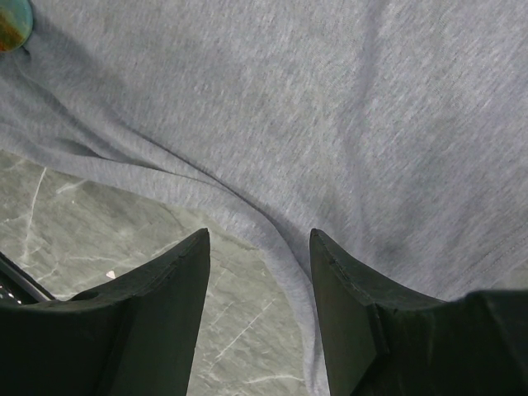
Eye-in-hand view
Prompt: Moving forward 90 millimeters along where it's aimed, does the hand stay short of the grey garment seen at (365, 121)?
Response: No

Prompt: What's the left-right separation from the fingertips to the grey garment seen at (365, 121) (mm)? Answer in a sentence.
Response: Lining my fingers up with the grey garment seen at (365, 121) takes a sideways move of 60 millimeters right.

